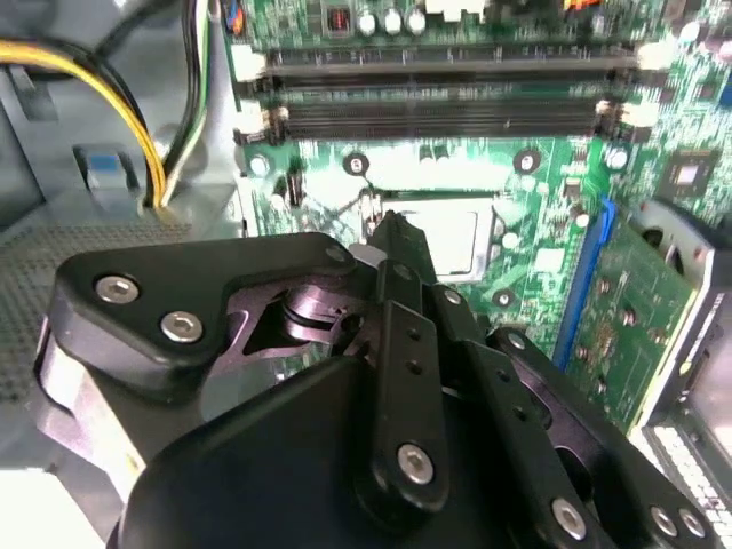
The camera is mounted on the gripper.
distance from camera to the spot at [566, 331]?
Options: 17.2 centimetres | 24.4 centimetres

24.4 centimetres

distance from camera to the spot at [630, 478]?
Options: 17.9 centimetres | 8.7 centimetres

8.7 centimetres

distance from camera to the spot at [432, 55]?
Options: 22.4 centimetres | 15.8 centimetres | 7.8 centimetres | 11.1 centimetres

15.8 centimetres

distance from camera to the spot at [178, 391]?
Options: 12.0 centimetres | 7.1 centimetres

7.1 centimetres

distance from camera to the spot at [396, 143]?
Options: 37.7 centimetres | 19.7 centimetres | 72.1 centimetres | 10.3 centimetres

19.7 centimetres

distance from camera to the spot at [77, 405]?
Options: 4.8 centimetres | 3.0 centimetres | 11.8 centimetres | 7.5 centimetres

7.5 centimetres

